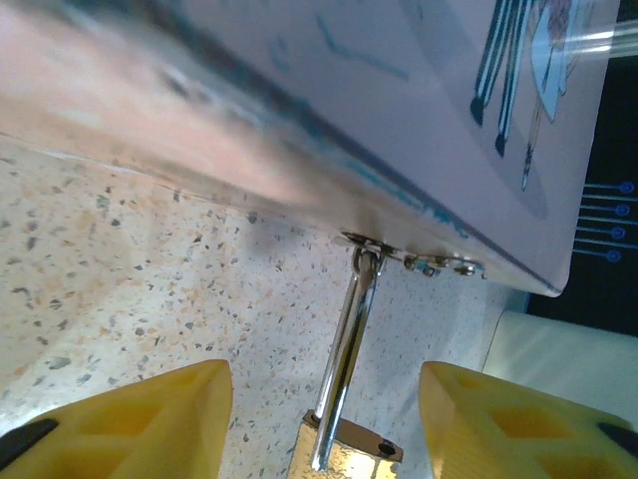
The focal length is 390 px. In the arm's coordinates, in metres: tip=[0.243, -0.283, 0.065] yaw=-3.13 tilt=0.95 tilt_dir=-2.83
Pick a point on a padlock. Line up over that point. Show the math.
Padlock: pixel (344, 454)
Going straight down, the gripper lands at: (192, 321)
Gap right in the picture: about 0.005 m
Gap up in the picture: about -0.023 m
Picture right, in the arm's axes = (cos(yaw), sin(yaw)) = (cos(-3.13), sin(-3.13)) = (-1.000, -0.012)
Picture up, in the arm's axes = (-sin(yaw), cos(yaw)) = (0.012, -1.000)
Move = gap right * picture right + gap up * picture up = 0.005 * (-1.000, -0.012) + (-0.023) * (0.012, -1.000) = (-0.005, 0.023) m
Goal = tip + move = (0.243, -0.283) + (-0.005, 0.023) = (0.238, -0.260) m
Length of the move = sqrt((-0.005)^2 + 0.023^2) = 0.024 m
Lined up before the move (within 0.02 m)? 0.024 >= 0.02, so no
